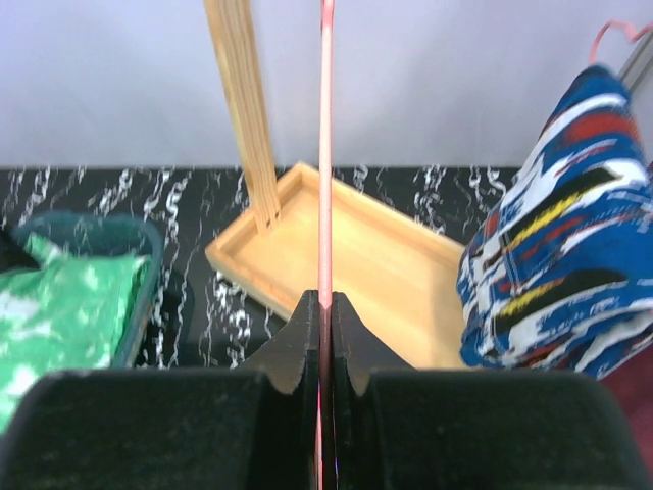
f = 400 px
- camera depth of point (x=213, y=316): 23.8 inches.
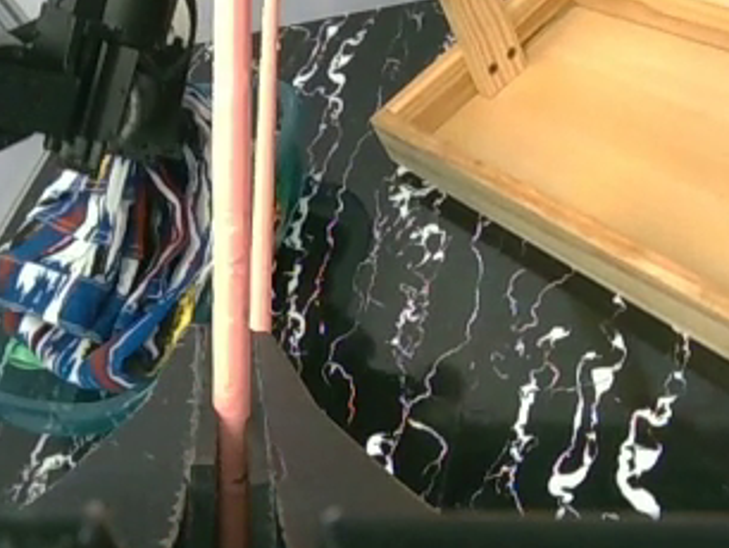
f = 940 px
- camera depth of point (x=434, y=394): 26.5 inches.
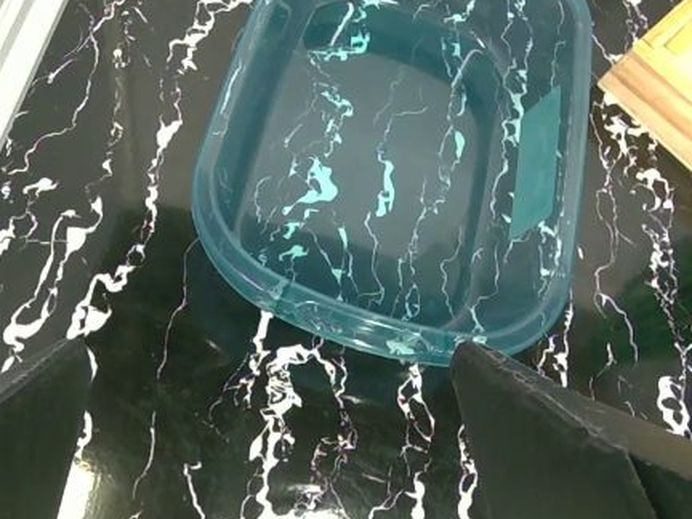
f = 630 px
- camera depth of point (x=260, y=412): 16.3 inches.
